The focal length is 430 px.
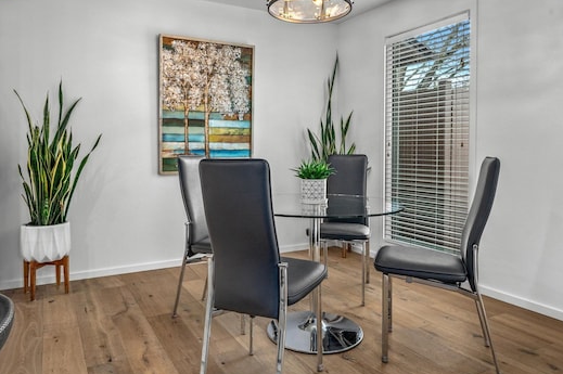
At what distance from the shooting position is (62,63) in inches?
135

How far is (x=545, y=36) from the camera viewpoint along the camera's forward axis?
2.92 m

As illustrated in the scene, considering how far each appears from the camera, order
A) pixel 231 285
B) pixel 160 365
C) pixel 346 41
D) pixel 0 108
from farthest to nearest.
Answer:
1. pixel 346 41
2. pixel 0 108
3. pixel 160 365
4. pixel 231 285

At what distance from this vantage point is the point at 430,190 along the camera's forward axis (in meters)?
3.83

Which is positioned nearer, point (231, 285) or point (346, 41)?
point (231, 285)

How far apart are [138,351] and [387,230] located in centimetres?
276

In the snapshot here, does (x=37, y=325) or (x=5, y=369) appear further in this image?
(x=37, y=325)

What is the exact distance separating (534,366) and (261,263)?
5.13 ft

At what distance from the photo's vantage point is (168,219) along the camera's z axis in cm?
396

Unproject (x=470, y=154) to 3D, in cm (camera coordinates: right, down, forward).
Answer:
(149, -26, 345)

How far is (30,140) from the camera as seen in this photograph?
3313 mm

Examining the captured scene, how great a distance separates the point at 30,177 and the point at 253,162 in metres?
2.28

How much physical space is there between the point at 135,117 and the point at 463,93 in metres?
2.77

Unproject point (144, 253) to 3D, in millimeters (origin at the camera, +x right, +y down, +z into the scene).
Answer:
(-1254, 606, 3855)

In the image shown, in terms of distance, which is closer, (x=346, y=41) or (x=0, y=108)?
(x=0, y=108)

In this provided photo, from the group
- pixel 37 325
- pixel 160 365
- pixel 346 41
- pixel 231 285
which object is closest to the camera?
pixel 231 285

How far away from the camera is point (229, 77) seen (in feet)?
13.6

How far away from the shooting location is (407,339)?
2.51 metres

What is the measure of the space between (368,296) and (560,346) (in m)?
1.20

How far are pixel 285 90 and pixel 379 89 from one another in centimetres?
95

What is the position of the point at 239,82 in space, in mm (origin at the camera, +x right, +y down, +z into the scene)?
(-420, -1028, 4198)

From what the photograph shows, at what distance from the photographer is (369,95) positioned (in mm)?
4424

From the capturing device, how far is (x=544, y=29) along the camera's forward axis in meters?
2.92
